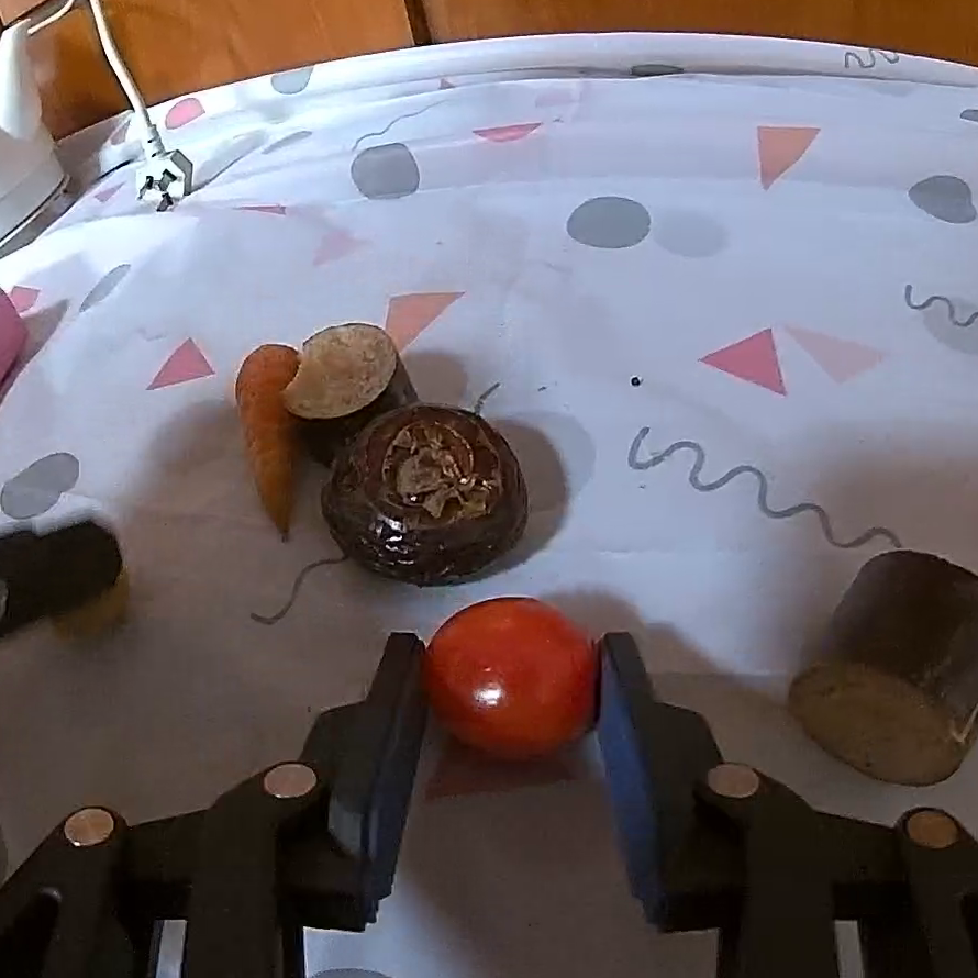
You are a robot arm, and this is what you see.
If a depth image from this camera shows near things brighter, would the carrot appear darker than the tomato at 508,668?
yes
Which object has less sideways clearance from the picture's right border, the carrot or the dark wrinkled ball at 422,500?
the dark wrinkled ball
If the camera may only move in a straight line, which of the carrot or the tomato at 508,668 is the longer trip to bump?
the carrot
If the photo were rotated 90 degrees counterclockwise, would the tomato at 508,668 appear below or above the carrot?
above
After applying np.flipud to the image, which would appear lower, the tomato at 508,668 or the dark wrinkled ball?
the dark wrinkled ball
